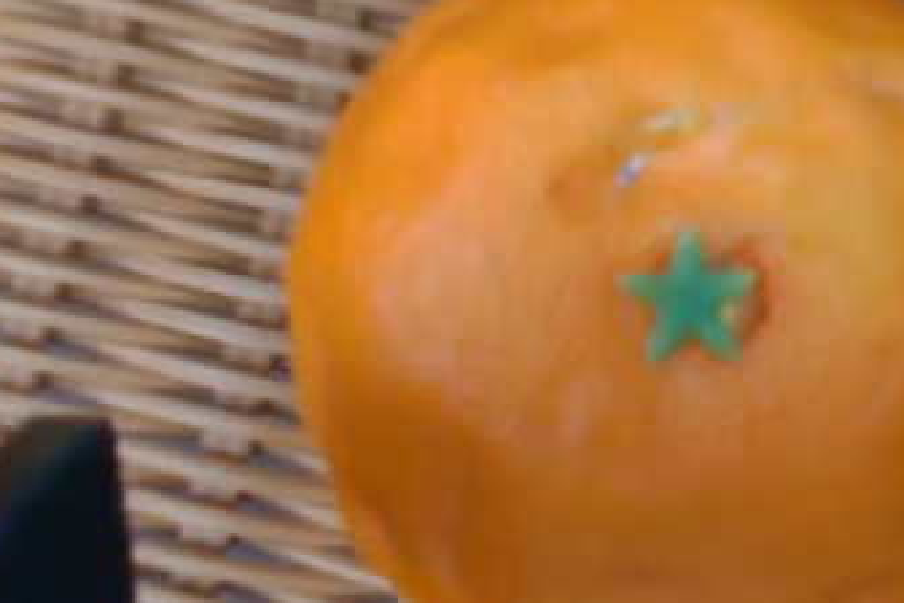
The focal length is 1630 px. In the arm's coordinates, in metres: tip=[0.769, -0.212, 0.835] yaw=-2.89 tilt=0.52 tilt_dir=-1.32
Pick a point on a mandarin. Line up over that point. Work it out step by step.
Mandarin: at (695, 316)
Where the gripper would land: (643, 453)
Error right in the picture ≈ 0.004 m
Error up in the picture ≈ 0.011 m
Picture right, in the arm's axes = (cos(yaw), sin(yaw)) = (cos(-2.89), sin(-2.89)) = (-0.969, -0.249)
Picture up, in the arm's axes = (-sin(yaw), cos(yaw)) = (0.249, -0.969)
Move = error right × picture right + error up × picture up = 0.004 × (-0.969, -0.249) + 0.011 × (0.249, -0.969) = (-0.001, -0.012) m
New position = tip + move = (0.769, -0.212) + (-0.001, -0.012) = (0.768, -0.224) m
Length of the move = √((-0.001)² + (-0.012)²) = 0.012 m
Lined up before moving (within 0.02 m)? 0.012 < 0.02, so yes
